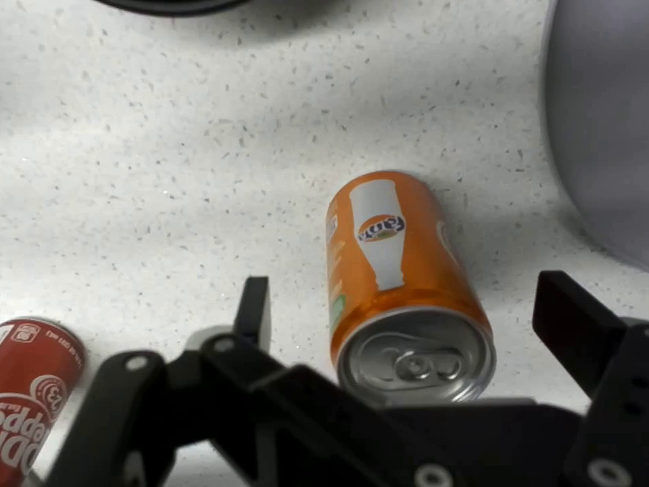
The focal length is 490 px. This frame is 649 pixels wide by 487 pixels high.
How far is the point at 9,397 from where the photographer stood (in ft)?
0.799

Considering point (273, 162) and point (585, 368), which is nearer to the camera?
point (585, 368)

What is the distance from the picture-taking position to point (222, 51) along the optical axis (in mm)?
211

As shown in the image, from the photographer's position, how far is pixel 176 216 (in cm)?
25.4

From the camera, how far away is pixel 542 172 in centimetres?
24.4

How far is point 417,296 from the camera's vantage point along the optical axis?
0.522 ft

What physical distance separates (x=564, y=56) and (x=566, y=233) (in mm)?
96

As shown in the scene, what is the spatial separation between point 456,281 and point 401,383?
1.58 inches

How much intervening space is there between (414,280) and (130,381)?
9.7cm

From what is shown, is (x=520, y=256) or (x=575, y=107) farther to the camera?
(x=520, y=256)

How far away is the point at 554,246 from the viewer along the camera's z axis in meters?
0.268

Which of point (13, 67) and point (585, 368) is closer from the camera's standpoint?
point (585, 368)

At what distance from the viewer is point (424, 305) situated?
157mm

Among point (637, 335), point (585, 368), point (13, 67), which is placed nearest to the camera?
point (637, 335)

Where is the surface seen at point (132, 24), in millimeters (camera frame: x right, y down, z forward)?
(-81, -92, 204)

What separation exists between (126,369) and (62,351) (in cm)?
21.3

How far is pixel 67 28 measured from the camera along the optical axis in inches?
8.04

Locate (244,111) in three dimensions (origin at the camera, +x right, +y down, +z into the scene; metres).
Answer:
(-0.037, -0.061, 0.225)

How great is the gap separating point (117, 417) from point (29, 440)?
201 mm

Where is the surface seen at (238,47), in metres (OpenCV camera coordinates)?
(-0.037, -0.084, 0.210)

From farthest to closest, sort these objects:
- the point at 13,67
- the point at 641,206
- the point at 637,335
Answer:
the point at 641,206 > the point at 13,67 > the point at 637,335

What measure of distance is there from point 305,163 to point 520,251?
4.98 inches

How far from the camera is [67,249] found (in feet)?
0.867
